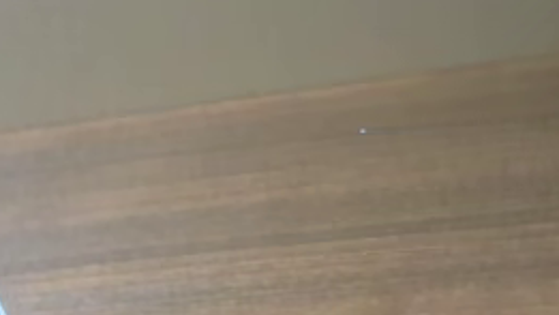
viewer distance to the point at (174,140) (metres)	0.615
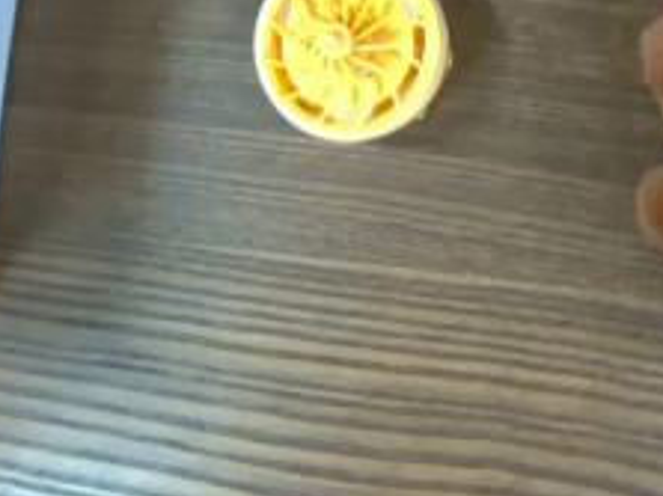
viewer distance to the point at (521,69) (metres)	0.266
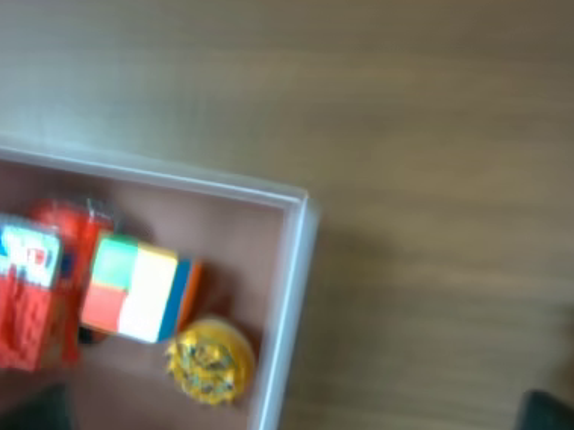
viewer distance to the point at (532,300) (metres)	0.299
